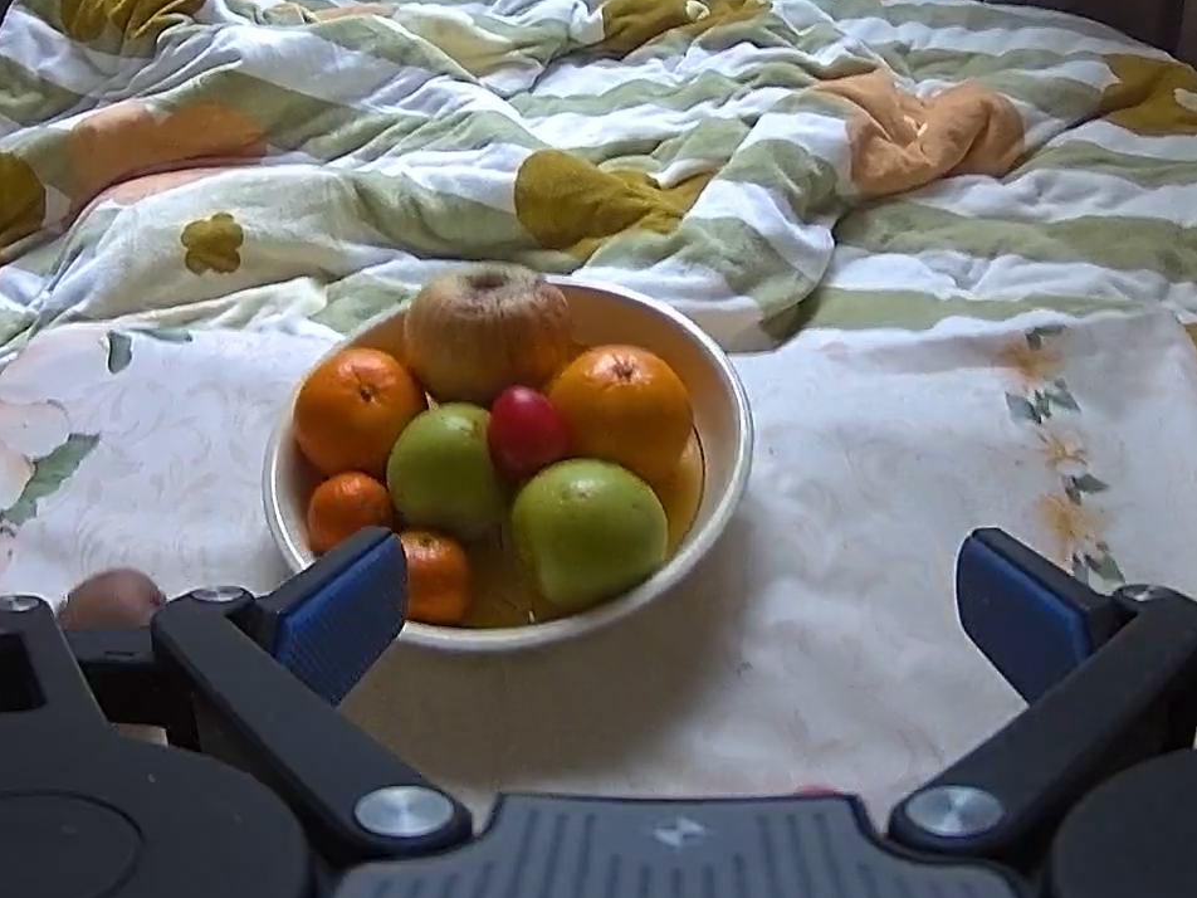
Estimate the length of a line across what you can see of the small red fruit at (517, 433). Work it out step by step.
True size ≈ 2.9 cm
Endpoints: (489, 449), (557, 411)
Size in the image = √((557 - 489)² + (449 - 411)²) = 78 px
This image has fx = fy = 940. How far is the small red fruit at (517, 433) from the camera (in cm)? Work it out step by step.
Depth = focal length × true size / size in the image = 940 × 2.9 / 78 = 34.9 cm
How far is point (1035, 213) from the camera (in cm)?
84.4
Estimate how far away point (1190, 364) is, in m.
0.403
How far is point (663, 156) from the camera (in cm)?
93.5
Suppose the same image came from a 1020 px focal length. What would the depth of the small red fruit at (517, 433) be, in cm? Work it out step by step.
Depth = focal length × true size / size in the image = 1020 × 2.9 / 78 = 37.9 cm
